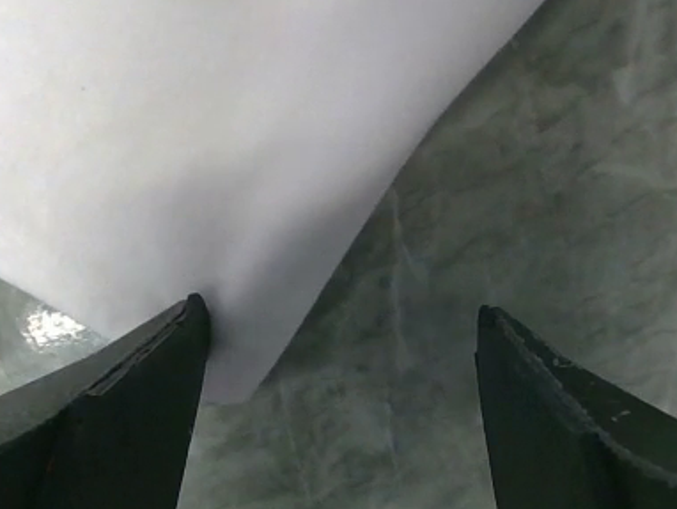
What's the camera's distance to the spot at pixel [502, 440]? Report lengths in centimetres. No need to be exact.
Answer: ~12 centimetres
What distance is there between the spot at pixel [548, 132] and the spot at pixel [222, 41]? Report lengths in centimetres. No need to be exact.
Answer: ~7 centimetres
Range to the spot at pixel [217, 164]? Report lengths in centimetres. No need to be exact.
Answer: ~15 centimetres
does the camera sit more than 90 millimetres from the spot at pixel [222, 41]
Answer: yes
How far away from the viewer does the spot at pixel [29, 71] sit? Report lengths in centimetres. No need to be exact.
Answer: ~14 centimetres
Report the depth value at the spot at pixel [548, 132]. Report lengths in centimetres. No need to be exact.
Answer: ~15 centimetres
